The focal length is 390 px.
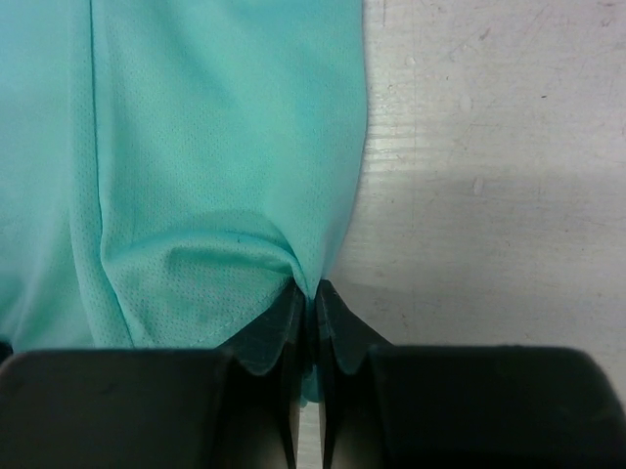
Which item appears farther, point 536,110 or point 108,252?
point 108,252

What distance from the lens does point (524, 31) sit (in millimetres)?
127

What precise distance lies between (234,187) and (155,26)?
6.9 centimetres

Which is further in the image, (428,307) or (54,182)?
(54,182)

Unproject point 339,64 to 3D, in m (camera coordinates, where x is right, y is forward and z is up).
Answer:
(0.010, 0.137, 0.060)

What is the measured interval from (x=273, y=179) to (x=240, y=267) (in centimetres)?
3.6

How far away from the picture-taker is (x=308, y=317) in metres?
0.132

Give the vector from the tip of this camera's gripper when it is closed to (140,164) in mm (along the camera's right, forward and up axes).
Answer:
(-65, 2, 46)

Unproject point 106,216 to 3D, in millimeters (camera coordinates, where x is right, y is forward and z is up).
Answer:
(-82, 153, 7)

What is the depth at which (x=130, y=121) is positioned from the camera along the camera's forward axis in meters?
0.151

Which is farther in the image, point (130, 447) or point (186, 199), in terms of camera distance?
point (186, 199)

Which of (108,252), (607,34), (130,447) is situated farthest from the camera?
(108,252)

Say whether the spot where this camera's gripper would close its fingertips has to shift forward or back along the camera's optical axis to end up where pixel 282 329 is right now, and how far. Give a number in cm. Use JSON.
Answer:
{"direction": "back", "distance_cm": 5.5}

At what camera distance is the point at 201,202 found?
14.9 cm

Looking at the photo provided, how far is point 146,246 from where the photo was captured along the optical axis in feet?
0.487

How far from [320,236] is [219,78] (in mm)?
72

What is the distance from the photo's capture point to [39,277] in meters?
0.166

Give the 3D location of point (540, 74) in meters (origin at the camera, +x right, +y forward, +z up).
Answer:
(0.077, 0.127, 0.053)

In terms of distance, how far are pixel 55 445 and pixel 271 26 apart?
0.143 meters

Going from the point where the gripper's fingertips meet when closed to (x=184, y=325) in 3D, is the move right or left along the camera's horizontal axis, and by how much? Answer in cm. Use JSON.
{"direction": "left", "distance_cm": 4.7}

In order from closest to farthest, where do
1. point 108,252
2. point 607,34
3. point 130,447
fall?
point 130,447 < point 607,34 < point 108,252

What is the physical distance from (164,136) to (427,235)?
0.108m

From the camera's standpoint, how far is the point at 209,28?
0.144 m

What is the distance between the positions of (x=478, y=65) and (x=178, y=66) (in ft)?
0.362

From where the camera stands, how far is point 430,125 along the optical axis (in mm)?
136

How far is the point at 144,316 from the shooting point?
0.153 meters

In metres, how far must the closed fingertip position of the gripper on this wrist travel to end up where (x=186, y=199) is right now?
0.056
